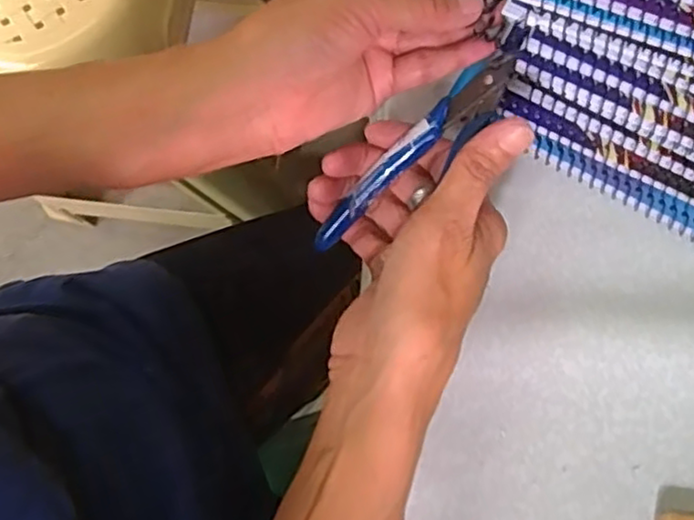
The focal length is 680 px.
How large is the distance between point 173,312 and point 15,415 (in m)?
0.165

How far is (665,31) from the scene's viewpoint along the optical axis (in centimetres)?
24.0

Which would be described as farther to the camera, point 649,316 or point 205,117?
point 649,316

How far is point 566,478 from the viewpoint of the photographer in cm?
32.8

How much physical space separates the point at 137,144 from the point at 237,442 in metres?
0.293

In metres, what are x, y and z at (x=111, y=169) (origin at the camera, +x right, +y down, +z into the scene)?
(-0.094, -0.039, 0.284)

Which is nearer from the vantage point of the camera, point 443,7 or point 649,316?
point 443,7

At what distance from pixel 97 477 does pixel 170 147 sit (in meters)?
0.197

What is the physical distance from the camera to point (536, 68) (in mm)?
296

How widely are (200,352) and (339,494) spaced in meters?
0.268

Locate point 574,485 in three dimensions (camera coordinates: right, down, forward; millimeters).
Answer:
(107, 102, 327)

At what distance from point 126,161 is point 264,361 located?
0.275 meters

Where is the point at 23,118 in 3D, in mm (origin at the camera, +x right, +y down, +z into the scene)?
(-131, -60, 285)

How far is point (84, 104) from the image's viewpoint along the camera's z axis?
276mm

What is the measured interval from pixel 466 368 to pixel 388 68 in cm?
14.8

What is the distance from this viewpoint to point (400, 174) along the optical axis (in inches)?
12.61

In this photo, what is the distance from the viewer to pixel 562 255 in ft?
1.106

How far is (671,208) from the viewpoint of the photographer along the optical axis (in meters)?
0.324

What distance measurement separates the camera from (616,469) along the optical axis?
326 millimetres

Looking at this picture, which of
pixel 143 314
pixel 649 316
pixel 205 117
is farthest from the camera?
pixel 143 314

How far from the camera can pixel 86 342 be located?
1.447 feet

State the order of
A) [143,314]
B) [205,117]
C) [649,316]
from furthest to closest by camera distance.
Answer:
[143,314]
[649,316]
[205,117]
